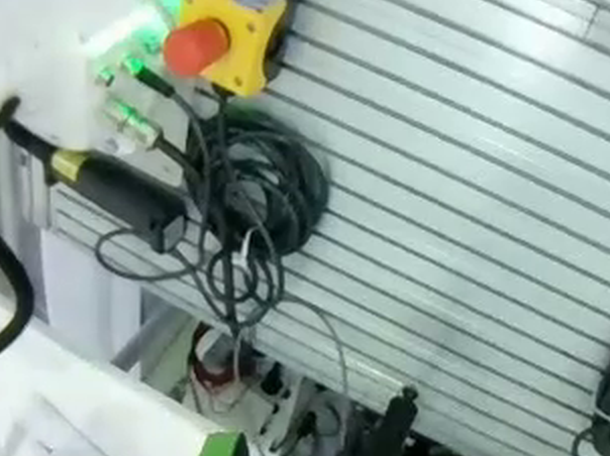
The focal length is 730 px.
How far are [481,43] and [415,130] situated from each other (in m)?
0.097

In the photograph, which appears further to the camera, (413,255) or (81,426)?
(81,426)

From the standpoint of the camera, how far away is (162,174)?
70.9 centimetres

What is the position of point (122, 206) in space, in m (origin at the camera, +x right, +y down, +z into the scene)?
(-0.187, -0.021, 0.735)

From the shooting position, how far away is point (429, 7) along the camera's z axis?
51.8cm

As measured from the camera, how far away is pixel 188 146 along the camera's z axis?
0.658 metres

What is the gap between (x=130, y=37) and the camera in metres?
0.593

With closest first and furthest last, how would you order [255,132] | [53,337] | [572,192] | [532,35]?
[532,35] → [572,192] → [255,132] → [53,337]

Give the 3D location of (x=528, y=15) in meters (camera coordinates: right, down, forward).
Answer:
(0.153, -0.152, 0.486)

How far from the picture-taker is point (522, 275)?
0.608m

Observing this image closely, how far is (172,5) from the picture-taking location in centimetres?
62.1

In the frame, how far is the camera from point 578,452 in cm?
68.0

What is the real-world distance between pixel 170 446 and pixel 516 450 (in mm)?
399

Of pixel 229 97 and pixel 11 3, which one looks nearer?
pixel 11 3

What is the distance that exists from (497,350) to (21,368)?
61.4 cm

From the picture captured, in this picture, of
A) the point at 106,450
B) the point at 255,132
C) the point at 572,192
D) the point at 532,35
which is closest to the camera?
the point at 532,35

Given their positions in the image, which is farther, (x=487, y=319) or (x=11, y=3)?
(x=487, y=319)

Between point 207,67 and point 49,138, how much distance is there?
190mm

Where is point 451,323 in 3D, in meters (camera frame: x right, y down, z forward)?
(0.136, 0.090, 0.674)

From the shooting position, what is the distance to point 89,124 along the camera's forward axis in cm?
62.8

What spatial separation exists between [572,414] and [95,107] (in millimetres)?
524

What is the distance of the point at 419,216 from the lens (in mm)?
627

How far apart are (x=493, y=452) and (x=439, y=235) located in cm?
27.4
